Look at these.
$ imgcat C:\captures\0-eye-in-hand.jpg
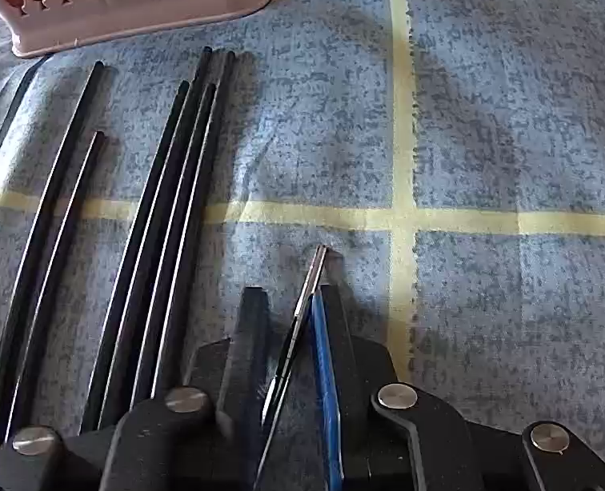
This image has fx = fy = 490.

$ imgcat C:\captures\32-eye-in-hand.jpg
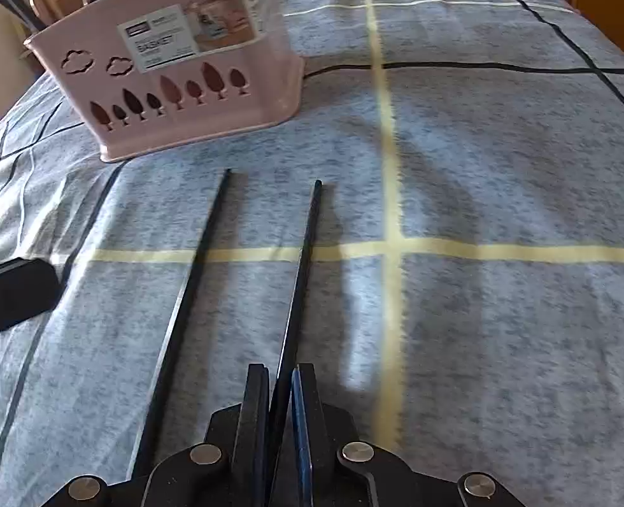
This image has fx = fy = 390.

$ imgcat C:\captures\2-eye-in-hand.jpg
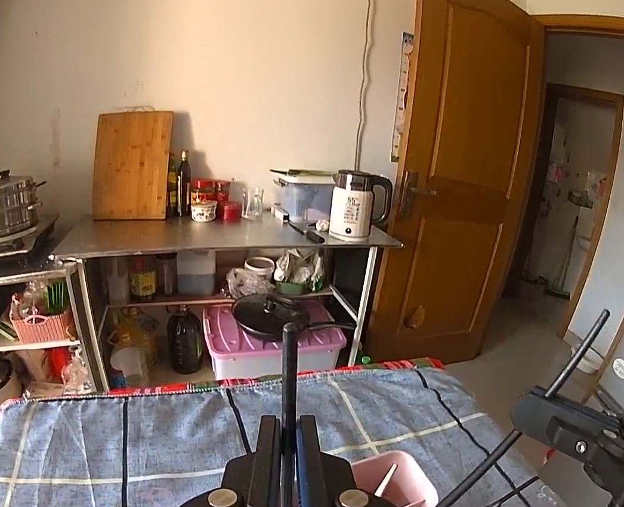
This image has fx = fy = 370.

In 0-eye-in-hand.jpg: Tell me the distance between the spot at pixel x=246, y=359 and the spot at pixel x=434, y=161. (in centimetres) It comes to 8.1cm.
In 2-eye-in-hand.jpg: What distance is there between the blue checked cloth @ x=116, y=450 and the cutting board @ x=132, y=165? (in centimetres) Close to 119.9cm.
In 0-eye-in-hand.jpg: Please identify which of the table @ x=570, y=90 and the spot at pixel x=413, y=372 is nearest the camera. Closer: the spot at pixel x=413, y=372
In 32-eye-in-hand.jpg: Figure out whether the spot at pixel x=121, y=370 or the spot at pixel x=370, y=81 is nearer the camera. The spot at pixel x=121, y=370.
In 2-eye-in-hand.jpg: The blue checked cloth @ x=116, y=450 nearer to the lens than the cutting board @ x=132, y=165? Yes.
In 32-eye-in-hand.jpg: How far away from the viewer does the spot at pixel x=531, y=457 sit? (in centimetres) Close to 9.4cm.
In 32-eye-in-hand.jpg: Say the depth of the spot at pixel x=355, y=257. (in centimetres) 15.0cm or so.
